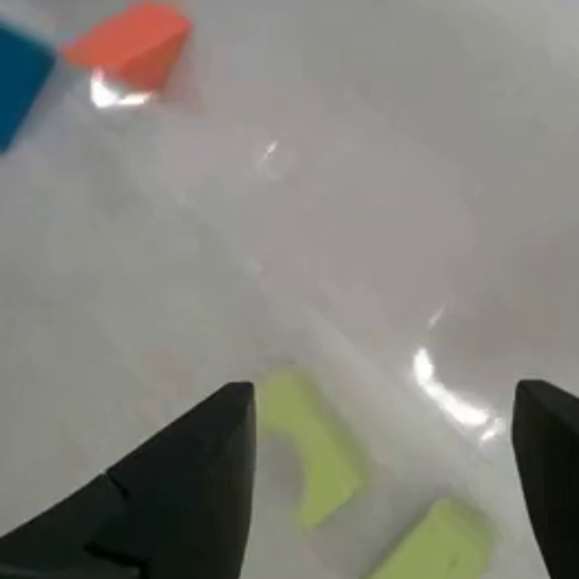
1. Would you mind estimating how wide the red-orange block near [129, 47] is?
Around 36mm
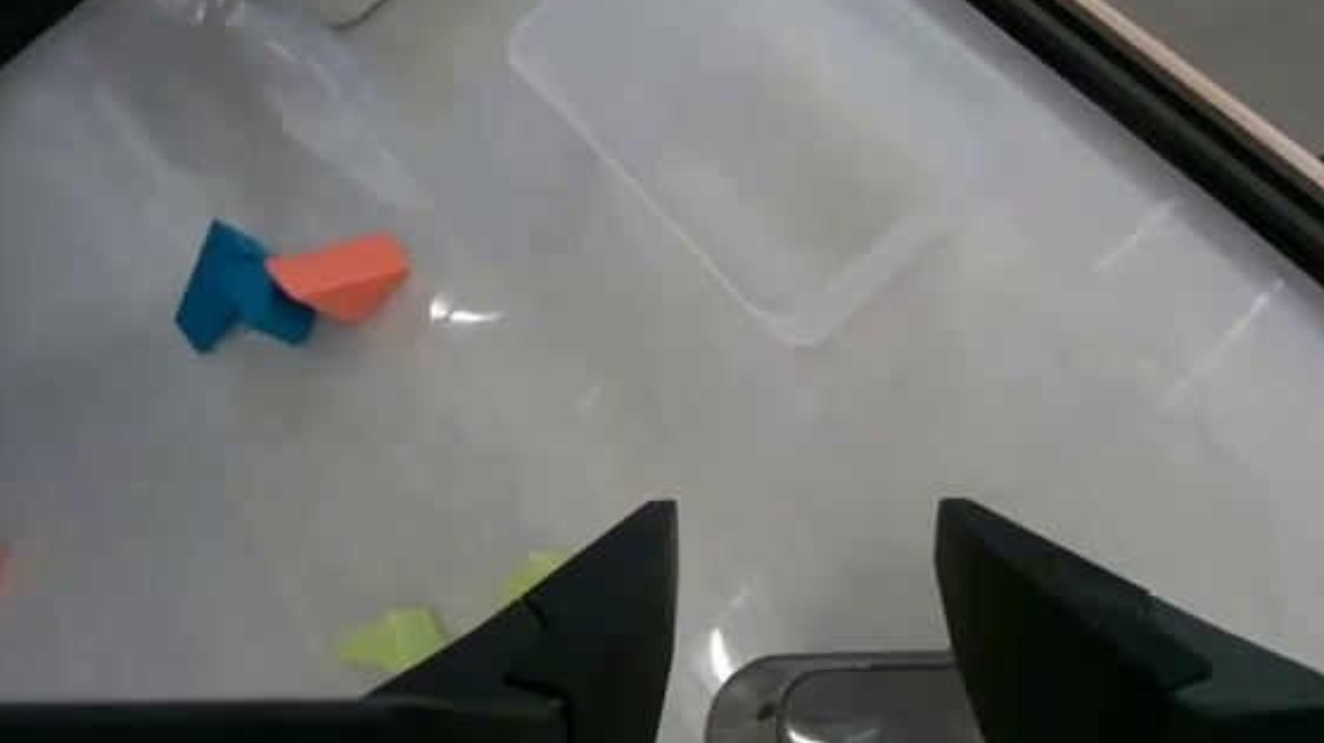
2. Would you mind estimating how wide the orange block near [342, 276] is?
Around 37mm
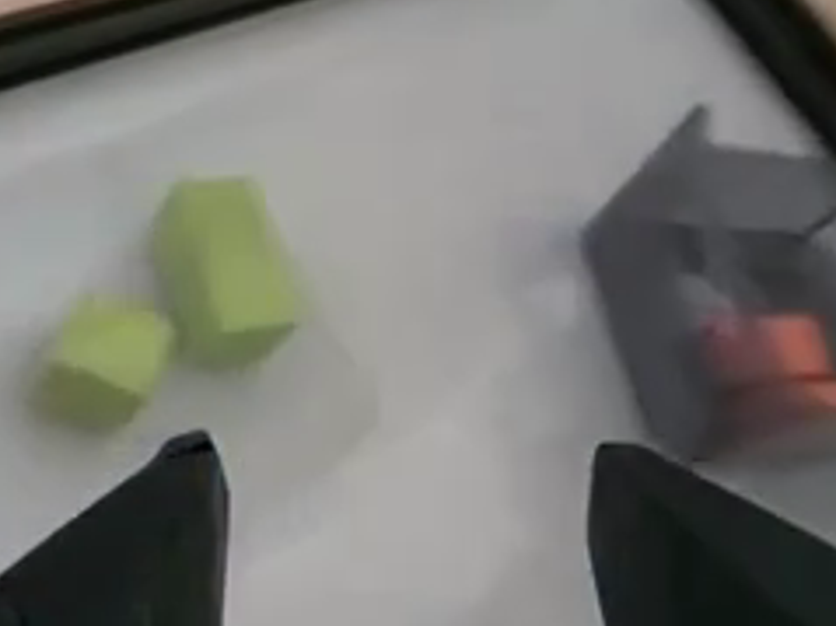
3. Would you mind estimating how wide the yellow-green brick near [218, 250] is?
Around 45mm
